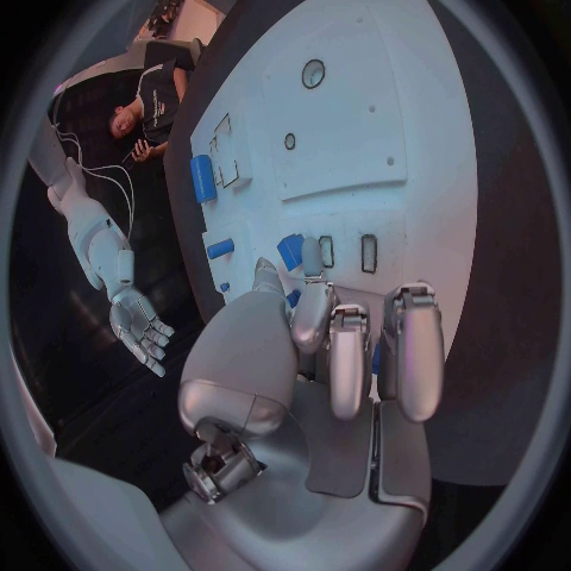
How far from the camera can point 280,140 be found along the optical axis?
0.417ft

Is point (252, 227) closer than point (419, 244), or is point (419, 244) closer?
point (419, 244)

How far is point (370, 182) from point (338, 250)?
0.051m

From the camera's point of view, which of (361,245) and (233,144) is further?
(233,144)

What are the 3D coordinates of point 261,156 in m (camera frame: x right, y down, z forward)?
(-0.029, -0.114, 0.155)

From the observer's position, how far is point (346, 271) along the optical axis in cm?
13.0

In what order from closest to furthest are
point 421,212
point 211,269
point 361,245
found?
point 421,212, point 361,245, point 211,269

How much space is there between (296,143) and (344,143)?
44mm

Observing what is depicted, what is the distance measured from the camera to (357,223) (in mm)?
112

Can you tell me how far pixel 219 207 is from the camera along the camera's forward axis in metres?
0.246

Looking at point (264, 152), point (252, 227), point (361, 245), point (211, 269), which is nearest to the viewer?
point (361, 245)

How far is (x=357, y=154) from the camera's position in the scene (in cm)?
9.2

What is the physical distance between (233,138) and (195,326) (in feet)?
3.585

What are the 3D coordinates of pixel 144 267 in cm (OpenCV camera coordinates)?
(-88.5, -8.8, 75.7)

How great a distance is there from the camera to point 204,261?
0.379 m

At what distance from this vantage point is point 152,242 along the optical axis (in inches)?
30.66

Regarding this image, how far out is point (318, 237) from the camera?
0.455 feet

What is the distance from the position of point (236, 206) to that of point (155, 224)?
950 mm

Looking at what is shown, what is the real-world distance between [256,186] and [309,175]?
0.259 ft

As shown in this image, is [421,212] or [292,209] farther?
[292,209]

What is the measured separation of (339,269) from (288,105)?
0.422 ft

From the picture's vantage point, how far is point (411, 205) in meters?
0.085

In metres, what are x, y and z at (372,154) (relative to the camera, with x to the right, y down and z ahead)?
(0.058, -0.071, 0.086)
